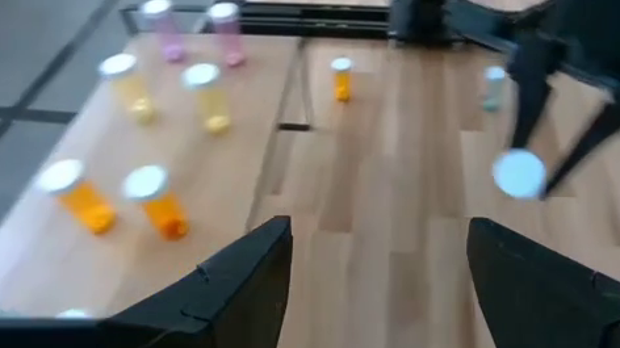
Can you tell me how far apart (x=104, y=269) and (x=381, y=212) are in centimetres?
28.9

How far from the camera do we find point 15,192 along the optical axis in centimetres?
165.3

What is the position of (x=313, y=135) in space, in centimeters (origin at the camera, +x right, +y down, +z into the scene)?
(0.6, -5.1, 57.6)

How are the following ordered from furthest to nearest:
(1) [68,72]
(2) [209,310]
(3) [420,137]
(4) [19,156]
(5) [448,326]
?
1. (1) [68,72]
2. (4) [19,156]
3. (3) [420,137]
4. (5) [448,326]
5. (2) [209,310]

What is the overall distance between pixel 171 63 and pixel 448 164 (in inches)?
13.55

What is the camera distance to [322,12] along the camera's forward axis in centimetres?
73.9

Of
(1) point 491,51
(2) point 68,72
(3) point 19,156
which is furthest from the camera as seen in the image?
(2) point 68,72

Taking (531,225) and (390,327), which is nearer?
(390,327)

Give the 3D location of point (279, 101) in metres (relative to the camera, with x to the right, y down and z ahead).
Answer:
(-0.029, -0.070, 0.414)

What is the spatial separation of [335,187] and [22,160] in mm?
1679

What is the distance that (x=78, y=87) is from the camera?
78.83 inches

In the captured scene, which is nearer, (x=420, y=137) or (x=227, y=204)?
(x=227, y=204)

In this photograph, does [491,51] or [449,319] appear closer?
[449,319]

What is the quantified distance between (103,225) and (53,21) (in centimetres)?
249.7

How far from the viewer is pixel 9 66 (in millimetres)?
2141

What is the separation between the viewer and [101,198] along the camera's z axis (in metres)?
0.333

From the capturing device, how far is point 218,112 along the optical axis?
1.242 ft

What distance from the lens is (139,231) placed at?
338 millimetres

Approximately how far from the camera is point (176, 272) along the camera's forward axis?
1.023ft

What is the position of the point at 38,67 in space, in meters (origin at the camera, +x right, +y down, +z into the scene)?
(-1.279, -0.506, 2.116)

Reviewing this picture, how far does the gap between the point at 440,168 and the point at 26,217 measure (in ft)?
1.387

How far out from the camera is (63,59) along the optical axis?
7.017ft

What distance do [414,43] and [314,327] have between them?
1.556 feet
